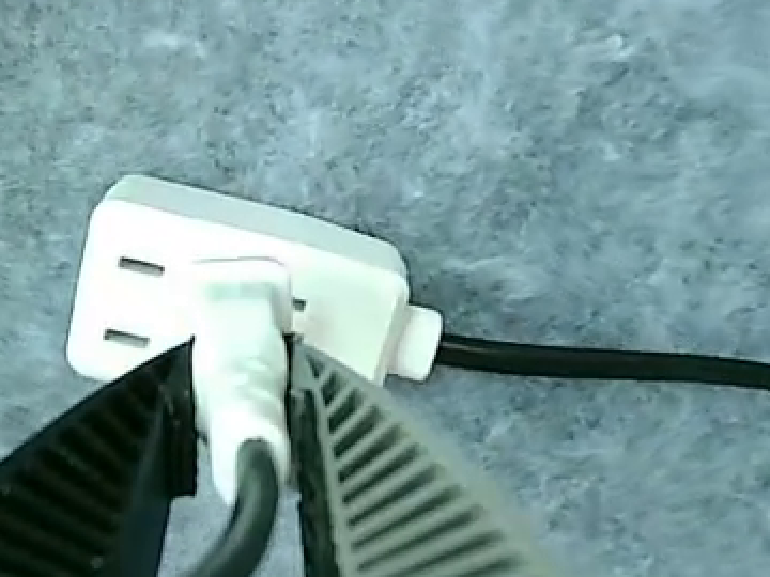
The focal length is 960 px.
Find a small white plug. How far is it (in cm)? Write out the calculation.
Location: (240, 360)
Edges: (193, 383), (287, 379)
Size in the image = √((287 - 193)² + (383 - 379)²) = 94 px
Physical size ≈ 1.2 cm
Depth = focal length · physical size / size in the image = 960 · 1.2 / 94 = 12.3 cm
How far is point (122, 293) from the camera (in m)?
0.15
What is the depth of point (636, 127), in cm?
14.7
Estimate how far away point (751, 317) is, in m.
0.15
